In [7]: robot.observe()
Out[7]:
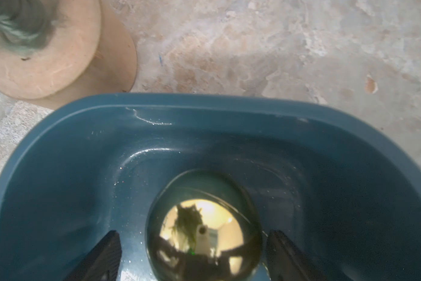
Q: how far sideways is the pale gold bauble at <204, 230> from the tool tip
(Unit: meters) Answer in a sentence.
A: The sideways correction needed to align the end effector with the pale gold bauble at <204, 230> is 0.004 m right.
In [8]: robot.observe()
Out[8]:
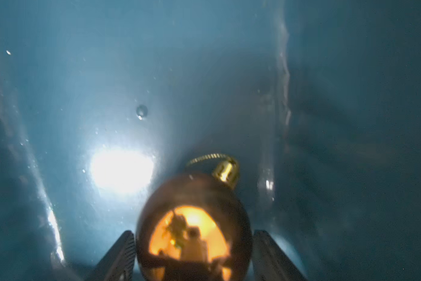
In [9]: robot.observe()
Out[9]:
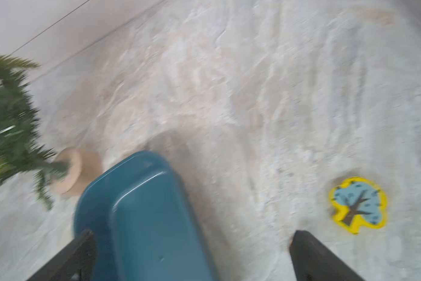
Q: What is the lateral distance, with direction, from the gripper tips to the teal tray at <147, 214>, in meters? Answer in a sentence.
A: The lateral move that lines the hand up with the teal tray at <147, 214> is 0.074 m left.
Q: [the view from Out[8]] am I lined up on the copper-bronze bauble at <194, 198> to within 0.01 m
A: No
